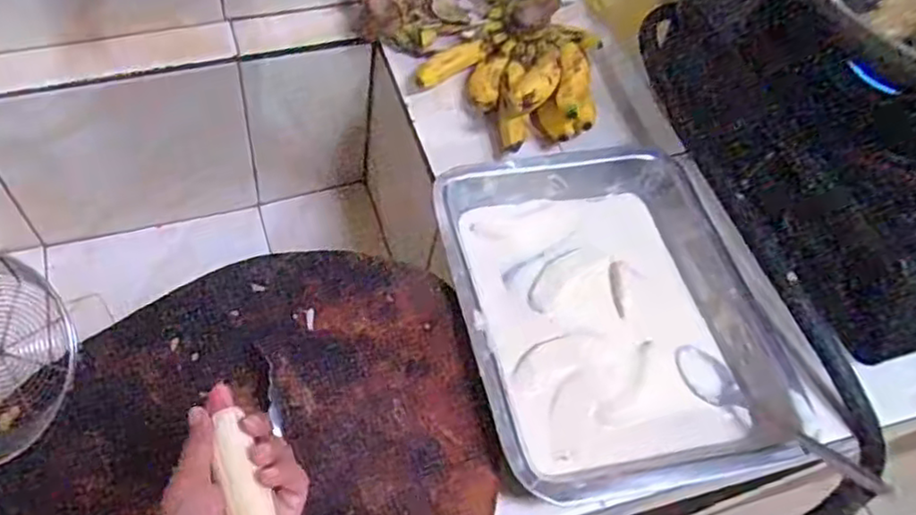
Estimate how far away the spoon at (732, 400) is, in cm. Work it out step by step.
Edges: (676, 349), (876, 494)
Actual size across the view ≈ 18.9 cm
Size in the image = sqrt((876 - 676)^2 + (494 - 349)^2) = 247 px
Focal length ≈ 680 px
Depth = focal length * actual size / size in the image = 680 * 18.9 / 247 = 52.0 cm
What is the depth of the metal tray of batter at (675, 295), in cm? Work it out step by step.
Edges: (582, 151), (683, 487)
Actual size across the view ≈ 29.7 cm
Size in the image = sqrt((683 - 582)^2 + (487 - 151)^2) = 351 px
Depth = focal length * actual size / size in the image = 680 * 29.7 / 351 = 57.5 cm
